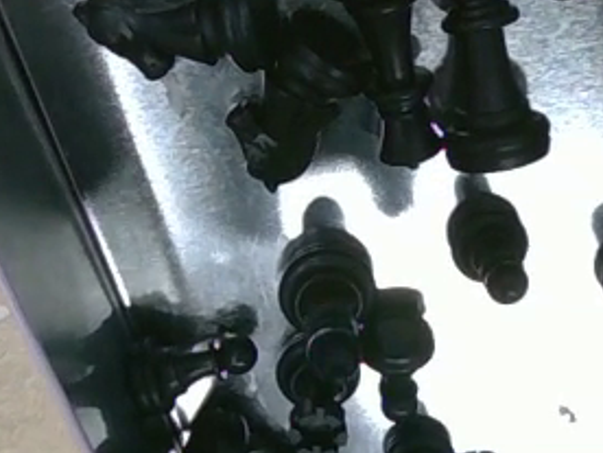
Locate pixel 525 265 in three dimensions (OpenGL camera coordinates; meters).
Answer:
(0.046, -0.008, -0.188)

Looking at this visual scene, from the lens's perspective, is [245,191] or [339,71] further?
[245,191]

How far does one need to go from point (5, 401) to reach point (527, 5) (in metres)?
0.13

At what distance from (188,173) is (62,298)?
0.04 m

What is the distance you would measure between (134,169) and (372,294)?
0.05 m

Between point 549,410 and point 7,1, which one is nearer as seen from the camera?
point 7,1

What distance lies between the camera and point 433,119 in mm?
171

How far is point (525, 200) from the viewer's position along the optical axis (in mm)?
184

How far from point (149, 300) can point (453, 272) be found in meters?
0.06

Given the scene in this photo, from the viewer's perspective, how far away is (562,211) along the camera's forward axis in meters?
0.18

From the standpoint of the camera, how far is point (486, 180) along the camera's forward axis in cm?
18.3

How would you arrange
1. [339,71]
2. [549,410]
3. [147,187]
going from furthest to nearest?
[549,410], [147,187], [339,71]

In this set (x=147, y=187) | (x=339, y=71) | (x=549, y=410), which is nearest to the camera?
(x=339, y=71)

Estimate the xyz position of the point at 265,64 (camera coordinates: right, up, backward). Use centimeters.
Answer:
(-0.5, 2.6, -16.0)

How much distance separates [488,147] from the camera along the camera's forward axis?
0.528ft

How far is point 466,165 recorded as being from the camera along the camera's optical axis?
6.46 inches

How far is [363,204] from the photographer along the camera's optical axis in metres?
0.18

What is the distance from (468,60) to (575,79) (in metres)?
0.03

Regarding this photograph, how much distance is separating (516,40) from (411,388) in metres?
0.08

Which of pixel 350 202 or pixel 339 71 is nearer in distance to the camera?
pixel 339 71

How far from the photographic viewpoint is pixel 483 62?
0.16m

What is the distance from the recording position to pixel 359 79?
6.36 inches

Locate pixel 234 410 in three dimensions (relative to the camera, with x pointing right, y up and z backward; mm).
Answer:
(-14, -39, -199)
